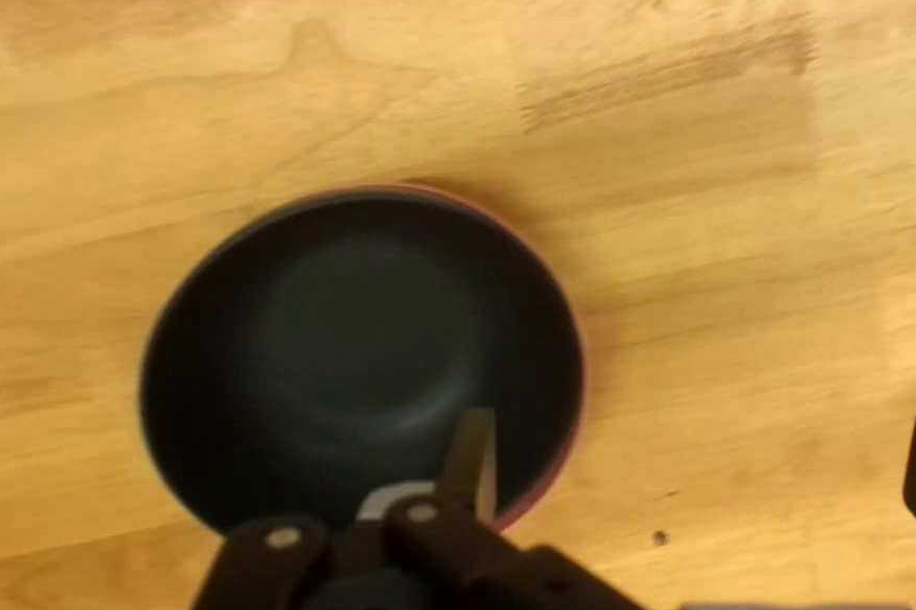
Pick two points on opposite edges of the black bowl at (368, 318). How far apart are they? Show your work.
Physical span: about 19.4 cm
Opposite edges: (144, 364), (581, 350)
Span in the image = sqrt((581 - 144)^2 + (364 - 350)^2) = 437 px
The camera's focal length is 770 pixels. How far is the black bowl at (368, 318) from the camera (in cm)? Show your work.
Depth = focal length * physical span / span in the image = 770 * 19.4 / 437 = 34.2 cm
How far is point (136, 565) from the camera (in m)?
0.426
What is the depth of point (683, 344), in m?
0.392
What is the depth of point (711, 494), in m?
0.417
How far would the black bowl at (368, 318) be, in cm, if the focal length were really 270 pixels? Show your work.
Depth = focal length * physical span / span in the image = 270 * 19.4 / 437 = 12.0 cm
